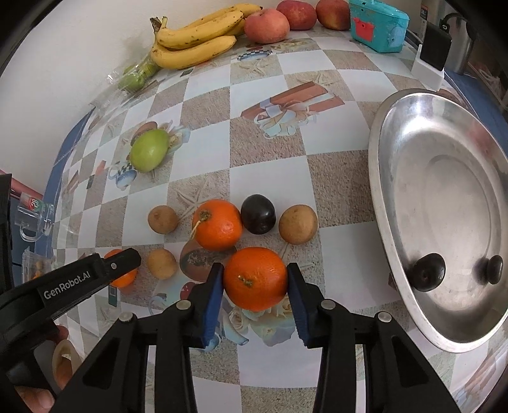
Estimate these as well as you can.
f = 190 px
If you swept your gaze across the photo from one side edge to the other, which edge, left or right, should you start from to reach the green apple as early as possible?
left

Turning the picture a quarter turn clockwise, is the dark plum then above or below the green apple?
below

